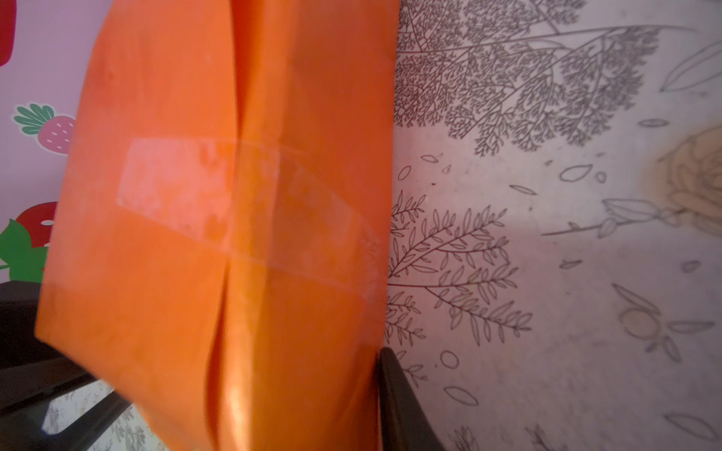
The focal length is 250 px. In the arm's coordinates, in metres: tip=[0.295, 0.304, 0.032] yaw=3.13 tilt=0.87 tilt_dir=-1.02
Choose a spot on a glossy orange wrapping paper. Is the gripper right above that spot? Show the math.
Glossy orange wrapping paper: at (214, 296)
Going straight down, the gripper lands at: (354, 363)
Gap right in the image ≈ 0.000 m
Gap up in the image ≈ 0.025 m
Image right, in the arm's axes = (cos(yaw), sin(yaw)) = (cos(3.13), sin(3.13)) = (-1.000, 0.012)
Image up, in the arm's axes = (-sin(yaw), cos(yaw)) = (-0.012, -1.000)
Move = gap right · image right + gap up · image up = 0.000 · (-1.000, 0.012) + 0.025 · (-0.012, -1.000) = (0.000, -0.025) m
New position = tip + move = (0.295, 0.304) + (0.000, -0.025) = (0.295, 0.279) m
Distance to move = √(0.000² + (-0.025)²) = 0.025 m
Lined up (within 0.02 m)? 0.025 ≥ 0.02, so no
